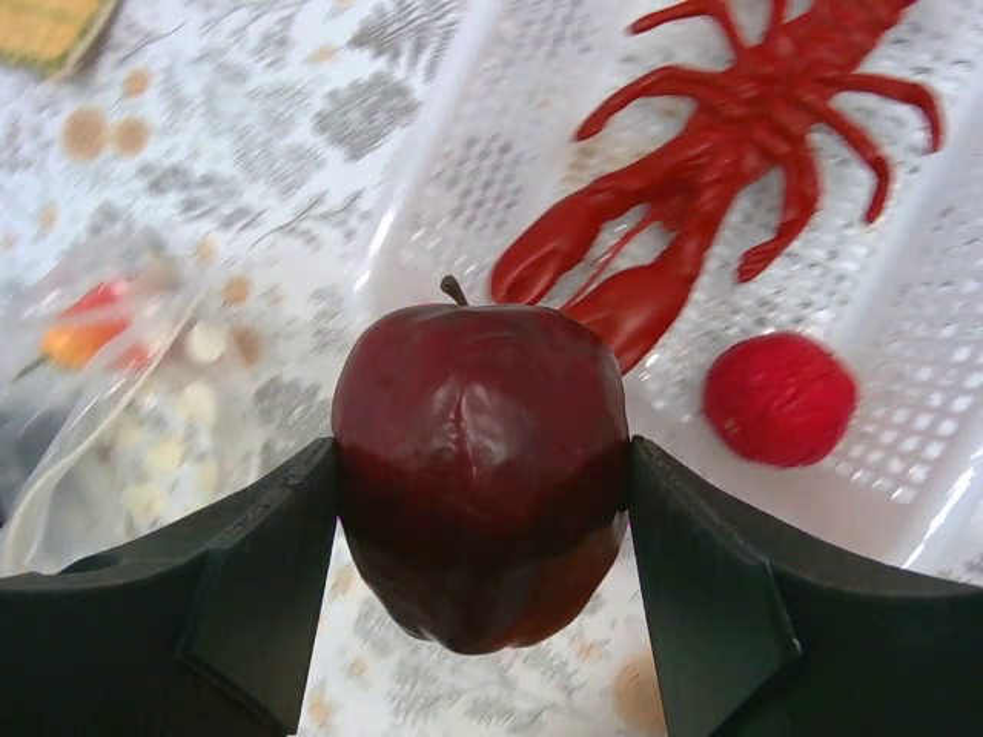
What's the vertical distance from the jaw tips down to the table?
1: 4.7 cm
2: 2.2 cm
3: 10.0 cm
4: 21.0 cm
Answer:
4
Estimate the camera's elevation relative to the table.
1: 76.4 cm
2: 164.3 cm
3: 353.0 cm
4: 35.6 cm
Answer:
4
